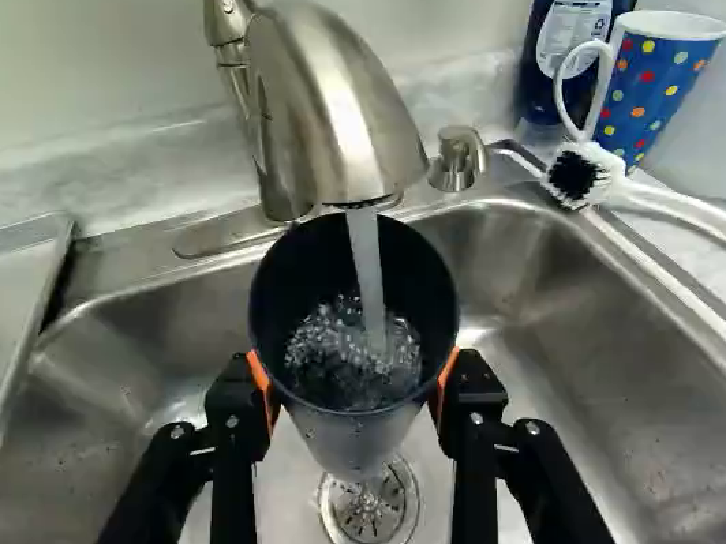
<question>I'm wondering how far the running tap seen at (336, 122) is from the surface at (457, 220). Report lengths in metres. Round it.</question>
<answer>0.30 metres</answer>
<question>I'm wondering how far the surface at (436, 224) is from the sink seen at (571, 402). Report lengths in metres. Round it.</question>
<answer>0.26 metres</answer>
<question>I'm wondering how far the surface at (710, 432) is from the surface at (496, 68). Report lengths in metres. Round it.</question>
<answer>0.42 metres</answer>
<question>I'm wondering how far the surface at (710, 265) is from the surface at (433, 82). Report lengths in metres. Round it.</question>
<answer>0.33 metres</answer>
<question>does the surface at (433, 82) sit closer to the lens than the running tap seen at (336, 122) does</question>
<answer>no</answer>
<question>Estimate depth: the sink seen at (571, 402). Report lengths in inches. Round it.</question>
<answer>15 inches</answer>
